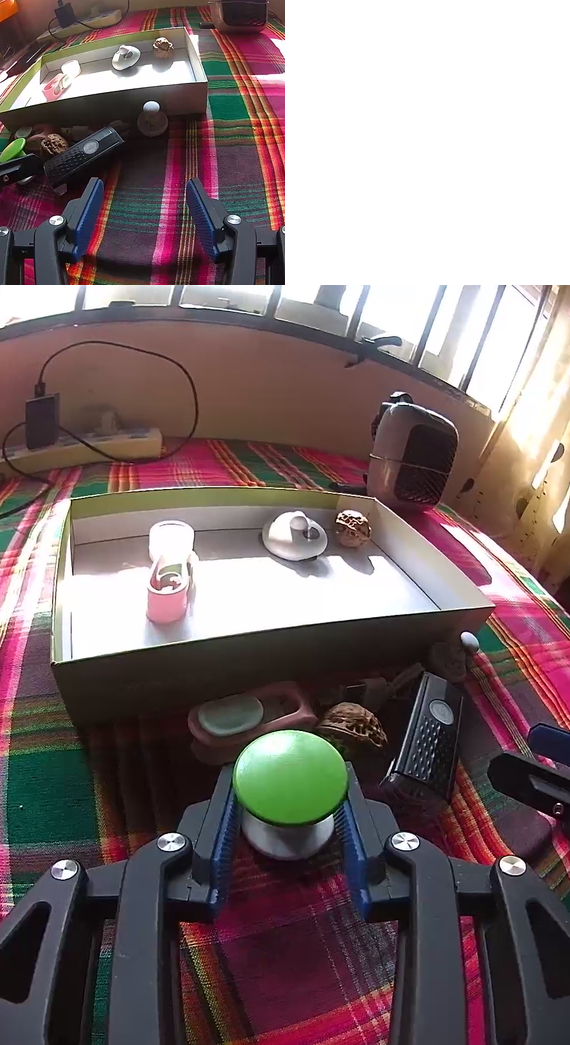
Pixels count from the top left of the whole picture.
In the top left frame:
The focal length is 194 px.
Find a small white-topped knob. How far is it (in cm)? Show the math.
Pixel: (152, 118)
Edge pixels: (138, 128), (163, 112)
Span in the image = sqrt((163 - 138)^2 + (128 - 112)^2) = 30 px
Physical span: about 2.5 cm
Distance = focal length * physical span / span in the image = 194 * 2.5 / 30 = 16.2 cm
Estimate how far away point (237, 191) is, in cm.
12.1
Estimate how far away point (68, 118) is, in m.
0.19
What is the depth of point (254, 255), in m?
0.05
